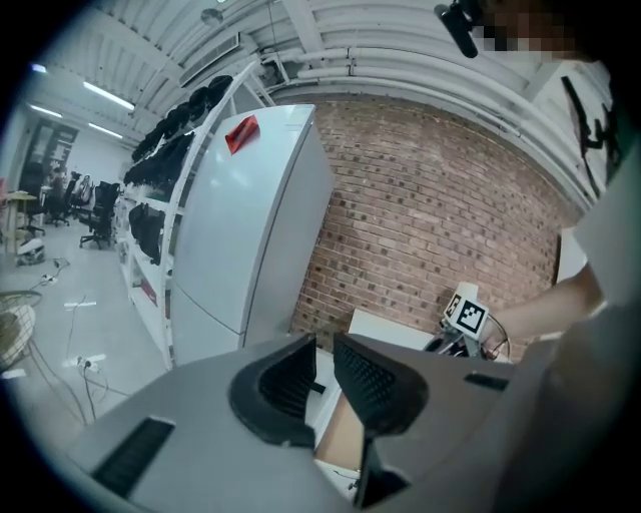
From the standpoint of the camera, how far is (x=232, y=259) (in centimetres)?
44.9

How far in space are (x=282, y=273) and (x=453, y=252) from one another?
101.9 centimetres

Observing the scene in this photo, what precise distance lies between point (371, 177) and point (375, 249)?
49.5 cm

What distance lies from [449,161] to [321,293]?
51.97 inches

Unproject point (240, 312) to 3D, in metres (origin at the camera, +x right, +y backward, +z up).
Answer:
(-0.264, -0.443, -0.179)

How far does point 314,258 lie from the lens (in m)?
1.021

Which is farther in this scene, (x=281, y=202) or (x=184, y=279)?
(x=184, y=279)

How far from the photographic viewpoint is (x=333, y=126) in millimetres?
1009

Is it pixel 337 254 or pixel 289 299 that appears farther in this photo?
pixel 337 254

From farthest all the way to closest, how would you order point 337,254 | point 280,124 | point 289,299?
point 337,254, point 289,299, point 280,124

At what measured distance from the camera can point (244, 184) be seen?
44.2 cm

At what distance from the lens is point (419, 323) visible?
0.826 m

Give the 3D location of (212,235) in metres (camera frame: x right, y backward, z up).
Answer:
(-0.394, -0.475, 0.078)

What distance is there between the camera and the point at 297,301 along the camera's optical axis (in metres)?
1.048

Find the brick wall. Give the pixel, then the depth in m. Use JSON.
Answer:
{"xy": [431, 231], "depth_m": 0.823}

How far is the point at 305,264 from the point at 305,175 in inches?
19.96

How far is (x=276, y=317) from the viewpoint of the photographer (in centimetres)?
72.9

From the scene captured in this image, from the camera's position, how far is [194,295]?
1.645 ft
